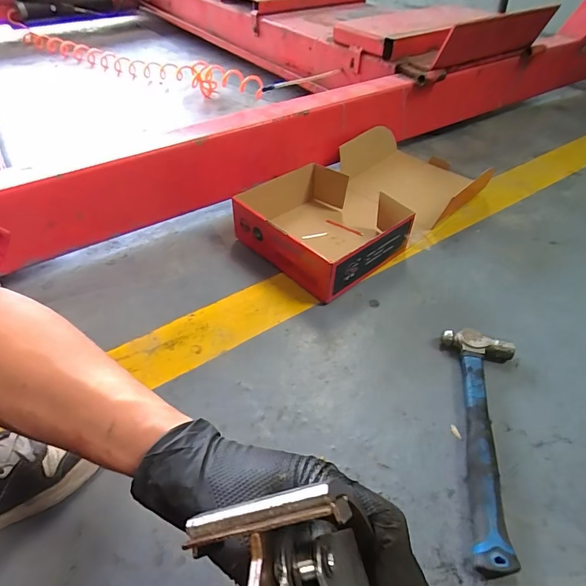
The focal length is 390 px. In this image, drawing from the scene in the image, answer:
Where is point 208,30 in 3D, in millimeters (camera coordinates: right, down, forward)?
(-353, -1098, 1636)

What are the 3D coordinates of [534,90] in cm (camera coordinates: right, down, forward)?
(78.2, -65.6, 127.1)

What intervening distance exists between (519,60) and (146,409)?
1363mm

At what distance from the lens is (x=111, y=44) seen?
2.02m

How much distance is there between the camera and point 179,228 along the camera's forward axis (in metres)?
0.84

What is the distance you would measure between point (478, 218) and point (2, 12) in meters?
2.17

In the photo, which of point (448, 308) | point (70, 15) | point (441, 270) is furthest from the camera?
point (70, 15)

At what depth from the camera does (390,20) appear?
3.502 feet

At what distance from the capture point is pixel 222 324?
64.8 centimetres

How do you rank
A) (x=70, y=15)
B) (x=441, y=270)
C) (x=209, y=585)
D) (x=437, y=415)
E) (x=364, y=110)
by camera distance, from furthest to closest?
(x=70, y=15) > (x=364, y=110) > (x=441, y=270) > (x=437, y=415) > (x=209, y=585)

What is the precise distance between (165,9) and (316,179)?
161.3cm

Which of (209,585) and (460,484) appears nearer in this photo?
(209,585)

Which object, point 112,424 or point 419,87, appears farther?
point 419,87

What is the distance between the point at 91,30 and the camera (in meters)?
2.03

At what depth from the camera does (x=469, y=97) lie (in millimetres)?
1092

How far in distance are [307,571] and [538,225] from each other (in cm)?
91.0

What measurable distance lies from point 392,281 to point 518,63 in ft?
2.98

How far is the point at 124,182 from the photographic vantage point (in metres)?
0.68

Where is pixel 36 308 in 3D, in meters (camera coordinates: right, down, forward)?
(-0.198, 0.012, 0.303)

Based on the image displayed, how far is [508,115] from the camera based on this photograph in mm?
1260

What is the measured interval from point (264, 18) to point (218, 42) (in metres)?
0.33

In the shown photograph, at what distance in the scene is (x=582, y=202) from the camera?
0.87 metres

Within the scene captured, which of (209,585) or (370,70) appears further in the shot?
(370,70)
